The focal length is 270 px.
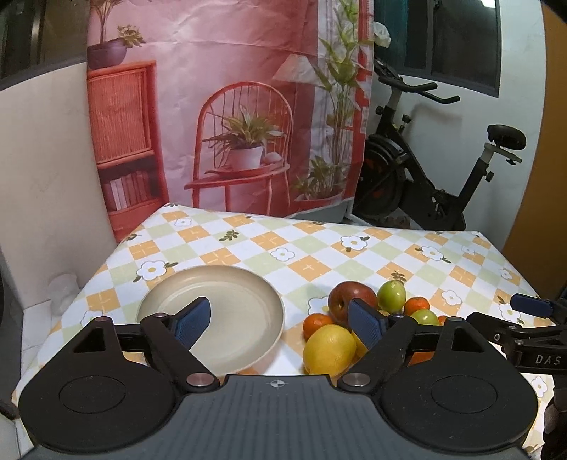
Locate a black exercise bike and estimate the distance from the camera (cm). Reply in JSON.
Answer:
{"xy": [425, 184], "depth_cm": 110.8}

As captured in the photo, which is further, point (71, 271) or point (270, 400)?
point (71, 271)

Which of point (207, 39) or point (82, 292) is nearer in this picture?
point (82, 292)

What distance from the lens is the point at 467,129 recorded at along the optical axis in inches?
43.76

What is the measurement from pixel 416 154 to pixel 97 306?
171.5cm

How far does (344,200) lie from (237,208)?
0.681 metres

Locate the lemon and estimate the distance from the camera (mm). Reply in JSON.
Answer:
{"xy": [329, 348], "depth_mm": 259}

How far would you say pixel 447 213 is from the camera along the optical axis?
1.140 m

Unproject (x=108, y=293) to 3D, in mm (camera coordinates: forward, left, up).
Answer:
(367, 279, -89)

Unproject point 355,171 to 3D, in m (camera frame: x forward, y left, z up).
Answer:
(1.386, -0.426, 0.377)

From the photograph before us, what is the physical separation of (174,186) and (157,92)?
12.75 inches

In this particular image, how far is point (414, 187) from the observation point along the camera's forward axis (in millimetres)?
1286

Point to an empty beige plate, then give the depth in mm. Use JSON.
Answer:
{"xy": [247, 301], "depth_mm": 376}

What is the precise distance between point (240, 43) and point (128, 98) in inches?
16.33

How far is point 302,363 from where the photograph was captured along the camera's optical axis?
11.67 inches

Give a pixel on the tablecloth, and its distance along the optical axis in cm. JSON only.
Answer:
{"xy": [319, 247], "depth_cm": 51.7}

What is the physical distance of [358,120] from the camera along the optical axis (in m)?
1.220

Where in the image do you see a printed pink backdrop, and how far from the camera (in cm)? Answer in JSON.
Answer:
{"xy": [230, 105], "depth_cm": 82.1}

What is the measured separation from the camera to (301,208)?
50.00 inches

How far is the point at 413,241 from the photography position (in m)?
0.551

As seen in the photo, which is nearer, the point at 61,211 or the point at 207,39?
the point at 207,39

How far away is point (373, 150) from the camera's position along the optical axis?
1378 millimetres
